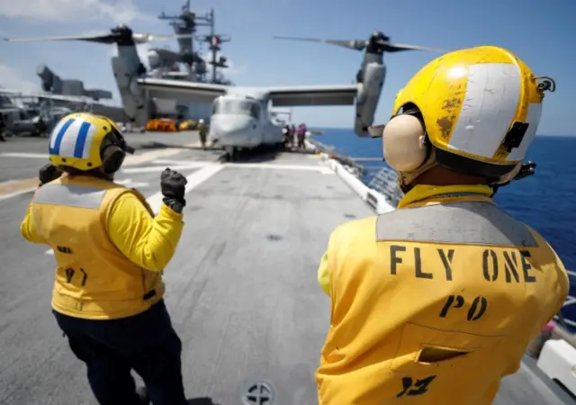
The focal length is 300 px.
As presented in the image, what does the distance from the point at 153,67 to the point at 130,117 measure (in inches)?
953

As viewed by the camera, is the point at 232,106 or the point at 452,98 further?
the point at 232,106

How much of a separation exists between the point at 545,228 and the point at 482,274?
2056 centimetres

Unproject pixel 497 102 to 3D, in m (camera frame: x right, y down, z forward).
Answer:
(0.67, -0.32, 0.95)

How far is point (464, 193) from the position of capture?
1017 millimetres

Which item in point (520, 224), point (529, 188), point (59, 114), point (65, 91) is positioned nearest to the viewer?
point (520, 224)

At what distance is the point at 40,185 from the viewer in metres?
1.85

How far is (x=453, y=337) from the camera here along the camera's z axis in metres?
0.91

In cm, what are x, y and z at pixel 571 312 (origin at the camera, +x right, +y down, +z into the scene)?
(870, 338, 914)

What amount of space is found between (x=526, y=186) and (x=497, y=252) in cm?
3515

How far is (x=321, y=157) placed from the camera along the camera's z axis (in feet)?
50.7

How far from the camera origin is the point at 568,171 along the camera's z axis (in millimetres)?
39406

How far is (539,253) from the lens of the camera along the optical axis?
976 mm

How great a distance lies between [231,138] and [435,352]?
12.5 metres

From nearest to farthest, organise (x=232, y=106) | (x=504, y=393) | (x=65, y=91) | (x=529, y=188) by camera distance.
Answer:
1. (x=504, y=393)
2. (x=232, y=106)
3. (x=529, y=188)
4. (x=65, y=91)

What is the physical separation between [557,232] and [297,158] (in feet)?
46.6

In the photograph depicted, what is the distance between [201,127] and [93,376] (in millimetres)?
17212

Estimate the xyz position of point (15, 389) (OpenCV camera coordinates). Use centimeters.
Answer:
(-193, 132, 211)

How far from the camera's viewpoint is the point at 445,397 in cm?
99

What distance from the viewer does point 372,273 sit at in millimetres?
896

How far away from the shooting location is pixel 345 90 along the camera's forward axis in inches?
757

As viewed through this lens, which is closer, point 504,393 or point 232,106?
point 504,393
